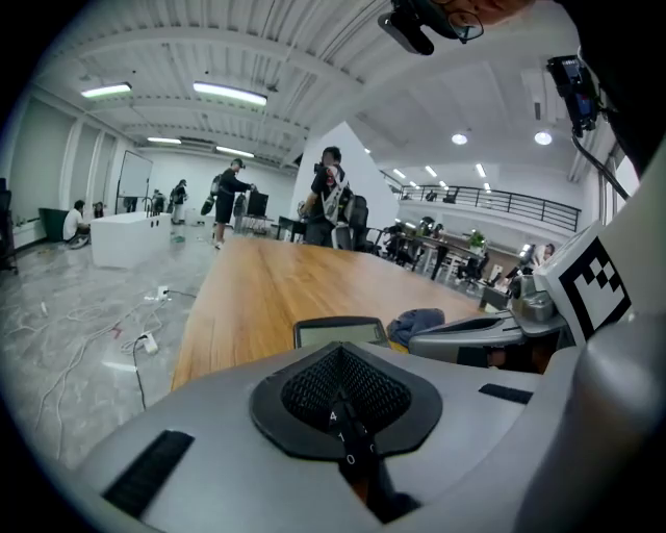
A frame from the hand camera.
<question>What's the z-distance of point (269, 143) from the camera?</question>
<answer>Roughly 12 feet</answer>
<question>How far away does point (279, 143) sit from the point where this was shot?</question>
<answer>Roughly 12 feet</answer>
<question>From the camera's point of view, which is nearer: point (255, 128) or point (284, 148)?</question>
<answer>Point (255, 128)</answer>
